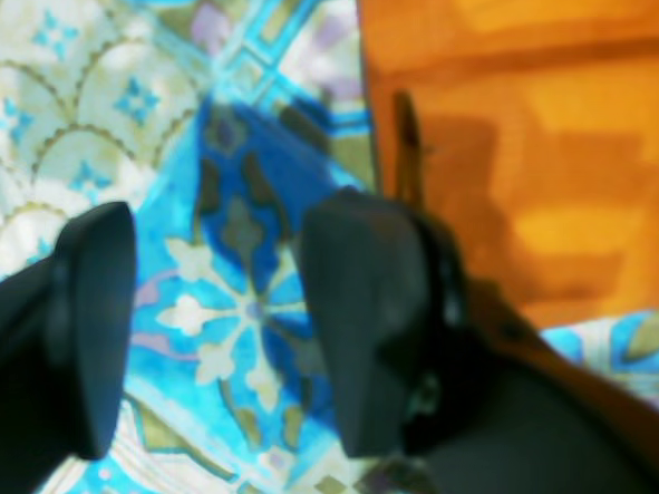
How far off is pixel (163, 338) from whoever took this picture in inches?
=> 7.4in.
How far off is pixel (242, 338) from whoever took this picture in inches?
=> 7.3in.
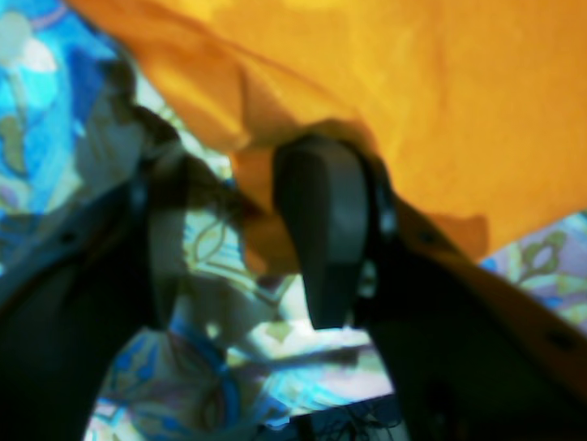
How far off is pixel (184, 261) from whoever took this picture in inches?
=> 4.8in.
How far off is pixel (388, 339) from whoever took this picture in inches?
=> 3.7in.
